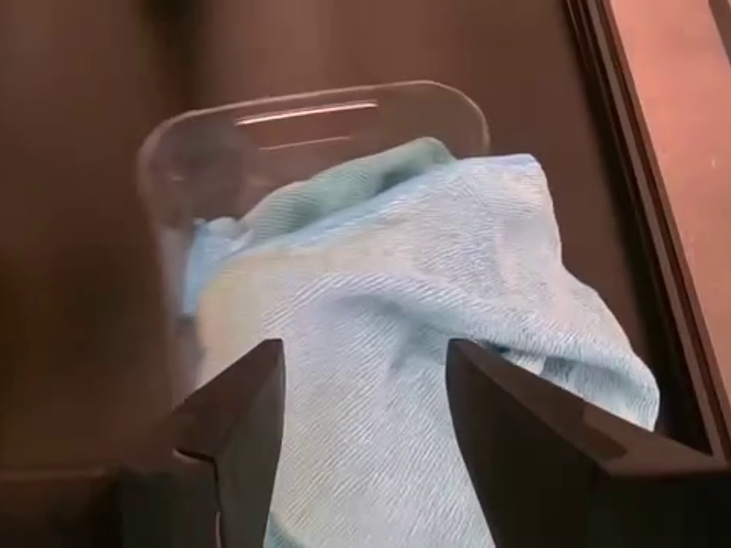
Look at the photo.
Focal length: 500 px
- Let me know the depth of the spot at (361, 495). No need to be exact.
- 16cm.
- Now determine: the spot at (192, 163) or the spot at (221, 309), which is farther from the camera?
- The spot at (192, 163).
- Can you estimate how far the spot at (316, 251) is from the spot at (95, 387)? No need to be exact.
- 19cm.
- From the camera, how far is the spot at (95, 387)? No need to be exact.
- 28cm.
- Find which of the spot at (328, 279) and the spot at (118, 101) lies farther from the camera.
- The spot at (118, 101).
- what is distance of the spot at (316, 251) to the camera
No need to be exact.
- 18cm.
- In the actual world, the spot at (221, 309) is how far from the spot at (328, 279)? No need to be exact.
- 4cm.
